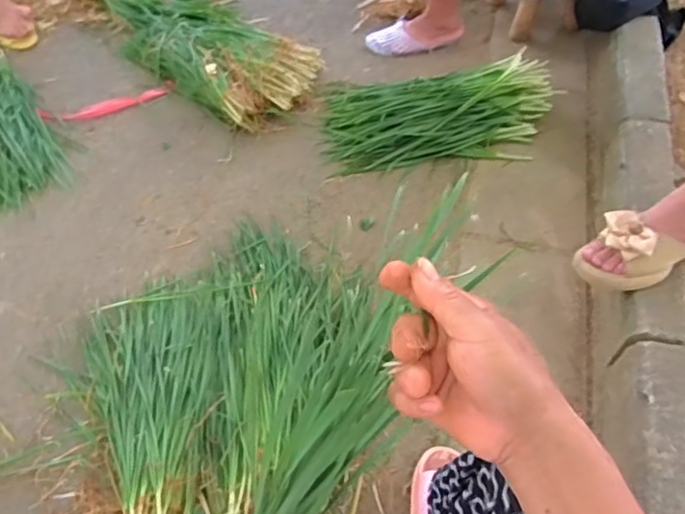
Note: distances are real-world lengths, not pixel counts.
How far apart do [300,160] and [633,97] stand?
0.675 m

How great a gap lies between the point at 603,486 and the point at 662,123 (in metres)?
1.075

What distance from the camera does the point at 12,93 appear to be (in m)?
1.325

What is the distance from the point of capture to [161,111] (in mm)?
1362

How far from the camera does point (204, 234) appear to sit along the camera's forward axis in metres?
1.150

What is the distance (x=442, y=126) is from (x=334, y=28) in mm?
492

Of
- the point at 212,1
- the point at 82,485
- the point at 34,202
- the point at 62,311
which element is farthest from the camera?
the point at 212,1

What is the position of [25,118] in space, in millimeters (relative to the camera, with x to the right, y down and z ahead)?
(-695, -304, 1291)

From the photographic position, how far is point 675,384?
2.895 feet

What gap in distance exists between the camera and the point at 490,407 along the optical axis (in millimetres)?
329

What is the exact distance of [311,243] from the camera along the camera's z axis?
114.1 centimetres

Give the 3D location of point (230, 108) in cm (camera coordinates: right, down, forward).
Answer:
(-24.1, -31.8, 129.7)

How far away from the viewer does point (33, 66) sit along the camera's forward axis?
1.474 m

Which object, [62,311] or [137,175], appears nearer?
[62,311]

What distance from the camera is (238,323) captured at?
99.9 cm

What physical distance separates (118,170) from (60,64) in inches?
16.66

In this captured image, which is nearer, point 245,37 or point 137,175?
point 137,175

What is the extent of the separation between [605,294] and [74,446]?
912 mm

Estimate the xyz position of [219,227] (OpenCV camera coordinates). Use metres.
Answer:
(-0.240, -0.058, 1.162)

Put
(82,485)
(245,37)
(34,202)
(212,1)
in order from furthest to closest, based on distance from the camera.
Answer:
(212,1), (245,37), (34,202), (82,485)

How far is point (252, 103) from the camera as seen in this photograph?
51.59 inches

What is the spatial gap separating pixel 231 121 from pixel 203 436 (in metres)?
0.722
